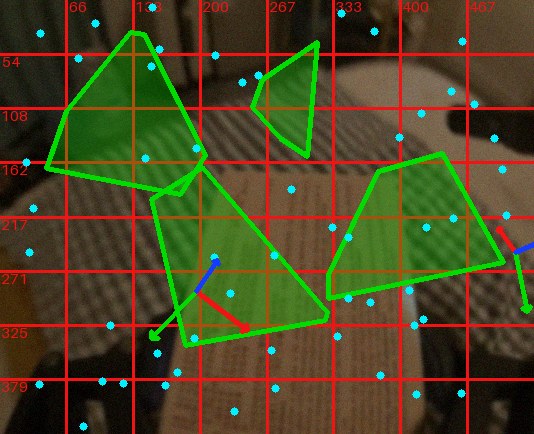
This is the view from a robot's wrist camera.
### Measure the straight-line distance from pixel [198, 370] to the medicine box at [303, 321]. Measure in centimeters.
3.6

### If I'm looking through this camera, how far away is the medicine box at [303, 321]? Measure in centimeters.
8.7

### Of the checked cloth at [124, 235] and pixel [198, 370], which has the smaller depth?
pixel [198, 370]

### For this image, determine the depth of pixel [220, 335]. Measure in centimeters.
8.6

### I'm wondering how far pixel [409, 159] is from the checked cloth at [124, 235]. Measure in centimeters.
34.0

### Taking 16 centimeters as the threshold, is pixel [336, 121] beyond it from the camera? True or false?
True

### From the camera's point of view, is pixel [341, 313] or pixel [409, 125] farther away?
pixel [409, 125]

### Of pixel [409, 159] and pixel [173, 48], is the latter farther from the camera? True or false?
True

